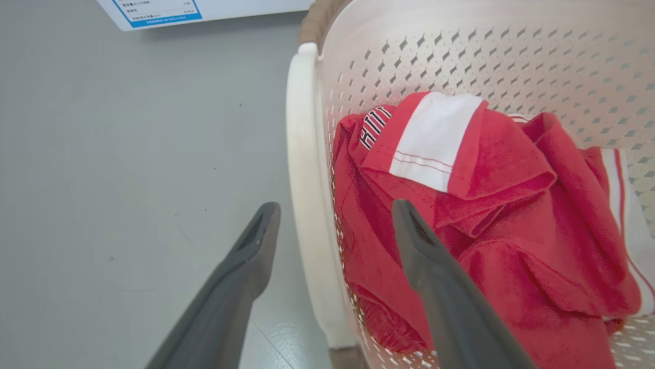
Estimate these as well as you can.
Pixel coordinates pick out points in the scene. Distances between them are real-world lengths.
Let me check the distance from the spot at pixel 85,41 to the spot at pixel 580,32. Tell me briefly. Answer: The distance is about 16.9 in.
Depth to the spot at pixel 580,32, please. Tell me briefly. Answer: Close to 6.6 in.
The spot at pixel 636,234 — depth? Tell me briefly. Answer: Estimated at 6.7 in.
Is the spot at pixel 629,301 out past 2.8 in from the camera? Return a boolean. Answer: true
What is the distance between the camera and the spot at pixel 588,59? Tell me briefly. Answer: 7.2 in or so.
Give the depth of the spot at pixel 599,45 relative to the camera. Tell me briefly. Answer: 6.8 in, roughly.
How long would a straight line from the spot at pixel 636,234 to the spot at pixel 588,59 be? Tell me briefly. Answer: I'd say 5.0 in.
How far back from the lens is the spot at pixel 548,30? Tell me briefly. Answer: 6.7 in from the camera.
